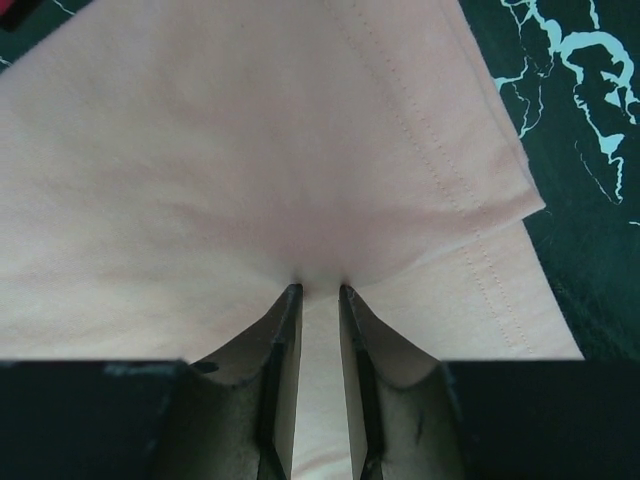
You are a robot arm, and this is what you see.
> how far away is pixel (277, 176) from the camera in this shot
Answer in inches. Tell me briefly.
I'd say 5.4 inches.
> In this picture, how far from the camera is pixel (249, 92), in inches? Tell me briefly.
Roughly 4.9 inches from the viewpoint.
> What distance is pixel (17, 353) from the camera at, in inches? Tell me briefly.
6.6 inches, roughly.
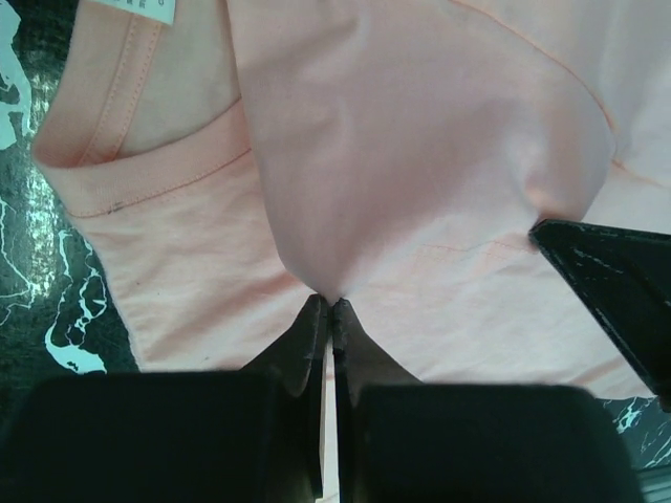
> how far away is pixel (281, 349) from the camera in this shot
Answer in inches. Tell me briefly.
I'd say 3.7 inches.
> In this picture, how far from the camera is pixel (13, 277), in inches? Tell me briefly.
Roughly 6.9 inches from the viewpoint.
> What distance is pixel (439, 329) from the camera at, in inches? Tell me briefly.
11.2 inches, roughly.
